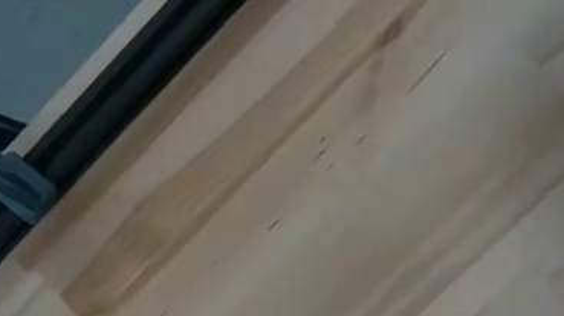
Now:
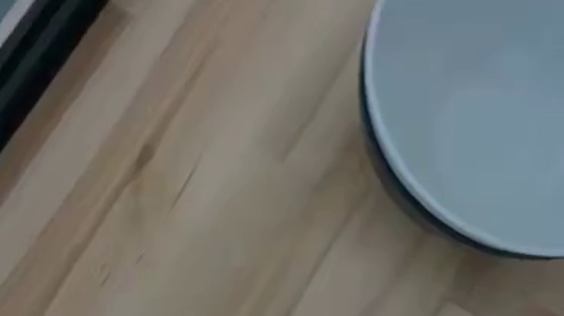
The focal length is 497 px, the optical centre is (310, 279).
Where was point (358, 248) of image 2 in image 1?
out of view
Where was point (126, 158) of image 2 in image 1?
[373, 28]
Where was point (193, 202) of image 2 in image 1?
[431, 91]
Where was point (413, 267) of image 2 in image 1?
out of view
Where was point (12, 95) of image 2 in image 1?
out of view
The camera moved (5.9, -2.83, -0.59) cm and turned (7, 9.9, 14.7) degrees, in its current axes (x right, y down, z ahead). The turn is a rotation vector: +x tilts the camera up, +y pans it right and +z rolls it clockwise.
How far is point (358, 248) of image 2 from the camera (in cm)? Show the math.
Match in image 1: out of view, so can't triangulate
Depth ≈ 27.7 cm
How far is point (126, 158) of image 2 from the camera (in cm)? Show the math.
Match in image 1: (373, 28)
Lens distortion: small
Without the rotation = (373, 28) rotated by (-7, -9.9, -14.7) degrees = (232, 102)
Parallax in x = 232 - 126 = 106 px
Pixels from centre = 232 - 310 = -78 px
Depth = (focal length × move right - pixels from centre × move ahead) / parallax = (497 × 5.9 - (-78) × (-0.59)) / 106 = (2932.3 - 46.02) / 106 = 2886.28 / 106 = 27.2 cm
